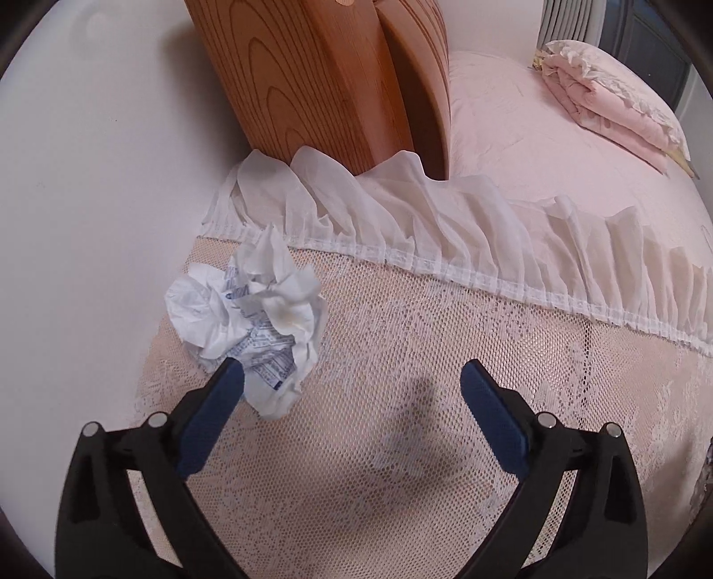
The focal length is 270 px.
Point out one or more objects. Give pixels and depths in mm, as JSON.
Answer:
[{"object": "wooden headboard", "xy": [312, 80], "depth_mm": 126}, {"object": "crumpled paper", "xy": [250, 321], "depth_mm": 133}]

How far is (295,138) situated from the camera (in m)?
0.173

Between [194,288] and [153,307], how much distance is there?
6.8cm

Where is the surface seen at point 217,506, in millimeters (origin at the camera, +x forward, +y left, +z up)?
(112, 80, -130)

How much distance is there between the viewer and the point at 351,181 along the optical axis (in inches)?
6.75

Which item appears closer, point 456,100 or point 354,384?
point 354,384

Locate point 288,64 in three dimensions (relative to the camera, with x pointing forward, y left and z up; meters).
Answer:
(0.116, 0.036, 0.131)

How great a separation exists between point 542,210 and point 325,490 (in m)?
0.230

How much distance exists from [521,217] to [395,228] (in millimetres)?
93

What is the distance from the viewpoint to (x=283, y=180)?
18.6 cm

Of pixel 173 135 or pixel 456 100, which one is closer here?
pixel 173 135

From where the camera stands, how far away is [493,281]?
0.475 ft

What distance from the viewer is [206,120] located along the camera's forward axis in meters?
0.162

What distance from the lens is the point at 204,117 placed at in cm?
15.9

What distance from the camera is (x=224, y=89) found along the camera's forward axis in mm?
136

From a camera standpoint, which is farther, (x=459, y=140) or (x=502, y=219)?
(x=459, y=140)

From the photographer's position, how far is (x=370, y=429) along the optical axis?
0.126 metres

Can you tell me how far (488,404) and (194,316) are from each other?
0.141 meters
